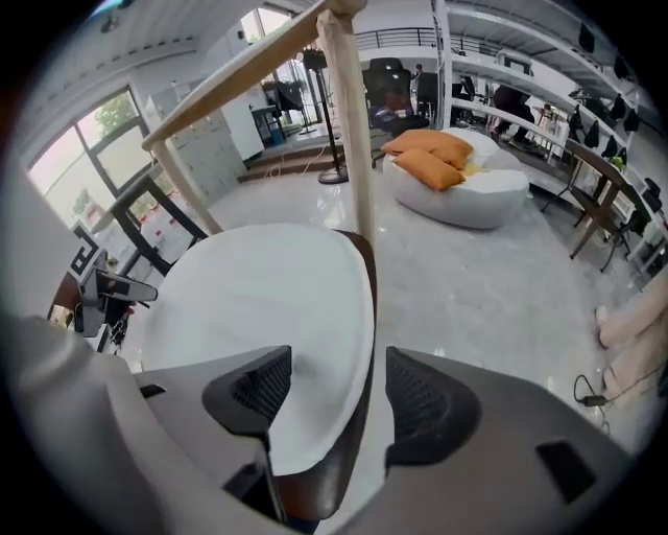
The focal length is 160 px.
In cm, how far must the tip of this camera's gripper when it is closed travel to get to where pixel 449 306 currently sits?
68.1

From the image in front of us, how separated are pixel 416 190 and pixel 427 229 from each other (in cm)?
24.5

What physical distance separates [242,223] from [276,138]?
10.296 ft

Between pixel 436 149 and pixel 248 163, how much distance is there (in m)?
3.305

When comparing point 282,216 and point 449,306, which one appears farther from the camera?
point 282,216

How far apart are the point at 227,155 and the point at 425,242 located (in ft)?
11.244

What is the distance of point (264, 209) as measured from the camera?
1.488m

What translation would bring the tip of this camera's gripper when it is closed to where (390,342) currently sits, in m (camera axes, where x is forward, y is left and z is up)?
(0.448, -0.203, -0.242)

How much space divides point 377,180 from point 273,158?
80.09 inches

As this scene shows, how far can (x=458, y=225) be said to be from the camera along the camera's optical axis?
831mm

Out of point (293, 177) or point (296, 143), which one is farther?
point (296, 143)

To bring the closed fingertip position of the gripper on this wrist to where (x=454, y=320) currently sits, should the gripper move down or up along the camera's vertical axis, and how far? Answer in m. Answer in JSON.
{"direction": "down", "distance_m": 0.172}

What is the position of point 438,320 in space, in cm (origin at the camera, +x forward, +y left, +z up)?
(56.1, -40.1, -22.4)

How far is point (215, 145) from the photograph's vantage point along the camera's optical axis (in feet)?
6.319

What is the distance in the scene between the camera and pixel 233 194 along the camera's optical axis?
2174 mm

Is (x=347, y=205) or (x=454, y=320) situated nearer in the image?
(x=454, y=320)

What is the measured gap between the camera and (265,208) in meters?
1.492

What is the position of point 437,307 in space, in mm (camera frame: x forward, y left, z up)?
(592, -412, -180)

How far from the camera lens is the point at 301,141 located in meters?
2.363

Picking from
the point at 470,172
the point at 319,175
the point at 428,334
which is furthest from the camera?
the point at 319,175

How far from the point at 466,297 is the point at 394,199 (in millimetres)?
865

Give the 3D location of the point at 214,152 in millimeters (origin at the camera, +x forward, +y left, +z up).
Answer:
(1961, 2150, 1941)

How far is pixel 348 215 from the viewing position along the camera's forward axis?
1.127 m

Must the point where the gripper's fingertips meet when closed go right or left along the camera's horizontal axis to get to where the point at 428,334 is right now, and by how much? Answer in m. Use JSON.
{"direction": "right", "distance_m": 0.350}

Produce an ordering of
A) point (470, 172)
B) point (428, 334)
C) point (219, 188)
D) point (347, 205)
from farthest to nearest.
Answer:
point (219, 188), point (347, 205), point (470, 172), point (428, 334)

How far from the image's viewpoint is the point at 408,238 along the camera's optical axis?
0.862 m

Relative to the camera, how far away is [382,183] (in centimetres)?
134.5
